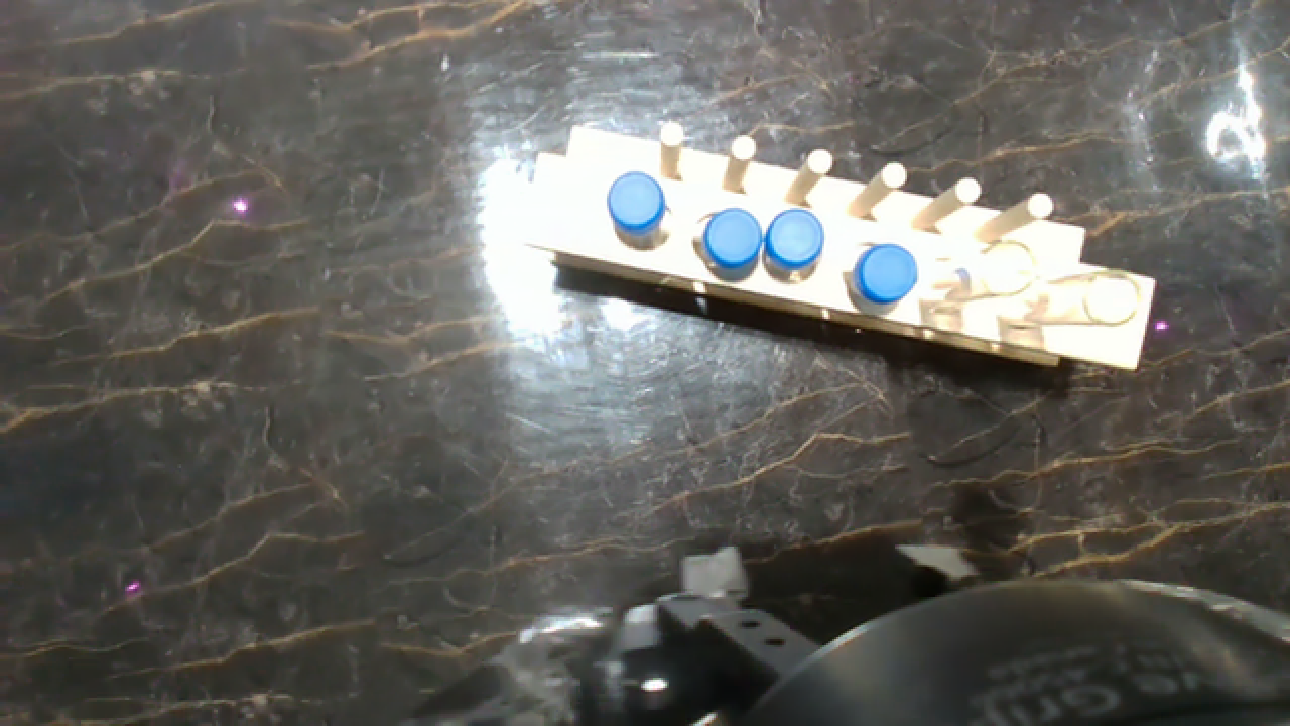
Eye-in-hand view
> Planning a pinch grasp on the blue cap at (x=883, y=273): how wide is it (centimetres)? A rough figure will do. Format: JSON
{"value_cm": 2}
